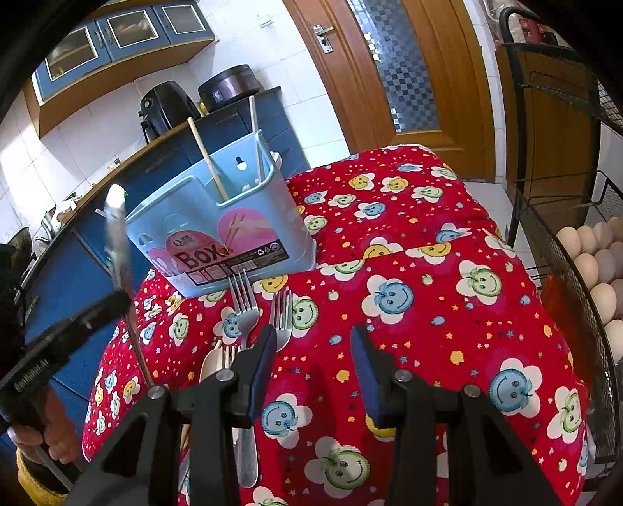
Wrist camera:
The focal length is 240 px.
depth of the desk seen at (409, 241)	21.5 cm
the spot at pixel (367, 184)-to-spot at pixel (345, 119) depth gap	79.4 cm
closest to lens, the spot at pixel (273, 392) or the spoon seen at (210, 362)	the spot at pixel (273, 392)
